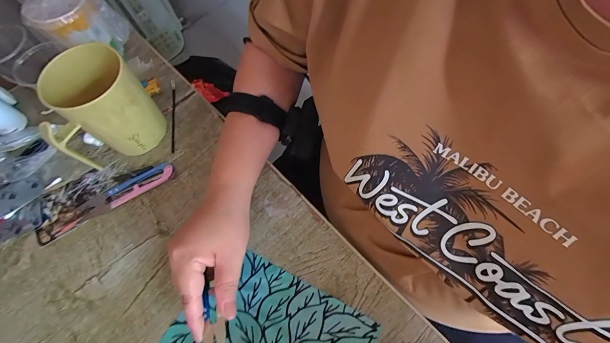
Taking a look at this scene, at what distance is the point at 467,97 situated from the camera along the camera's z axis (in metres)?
0.175

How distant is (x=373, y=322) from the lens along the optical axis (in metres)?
0.291

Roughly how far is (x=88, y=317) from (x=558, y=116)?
41.1 cm

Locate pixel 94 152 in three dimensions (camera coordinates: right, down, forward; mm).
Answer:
(-270, -24, 388)

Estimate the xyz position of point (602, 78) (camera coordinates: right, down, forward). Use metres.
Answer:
(0.128, -0.040, 0.131)

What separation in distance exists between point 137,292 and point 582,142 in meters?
0.374

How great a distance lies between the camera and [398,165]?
21.4 cm

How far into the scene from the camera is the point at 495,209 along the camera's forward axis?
0.186 metres

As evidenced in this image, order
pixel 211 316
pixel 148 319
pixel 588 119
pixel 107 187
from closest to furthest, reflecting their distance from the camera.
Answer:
pixel 588 119 < pixel 211 316 < pixel 148 319 < pixel 107 187

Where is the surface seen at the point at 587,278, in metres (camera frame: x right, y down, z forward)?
(0.141, 0.053, 0.151)

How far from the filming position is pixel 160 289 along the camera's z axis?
315 millimetres

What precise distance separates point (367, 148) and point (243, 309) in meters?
0.203

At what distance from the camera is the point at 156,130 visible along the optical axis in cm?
37.5

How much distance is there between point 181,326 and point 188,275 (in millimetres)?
77

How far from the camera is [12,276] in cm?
32.7

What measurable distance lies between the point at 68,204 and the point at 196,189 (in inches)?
6.01

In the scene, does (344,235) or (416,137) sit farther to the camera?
(344,235)

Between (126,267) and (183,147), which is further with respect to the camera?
(183,147)

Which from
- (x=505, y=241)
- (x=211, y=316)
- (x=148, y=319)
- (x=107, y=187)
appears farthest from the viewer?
(x=107, y=187)

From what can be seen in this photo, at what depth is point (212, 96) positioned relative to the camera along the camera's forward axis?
2.990 feet

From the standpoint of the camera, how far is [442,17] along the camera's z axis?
0.534 ft

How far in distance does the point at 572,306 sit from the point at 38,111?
59.1 centimetres

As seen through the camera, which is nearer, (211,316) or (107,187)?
(211,316)
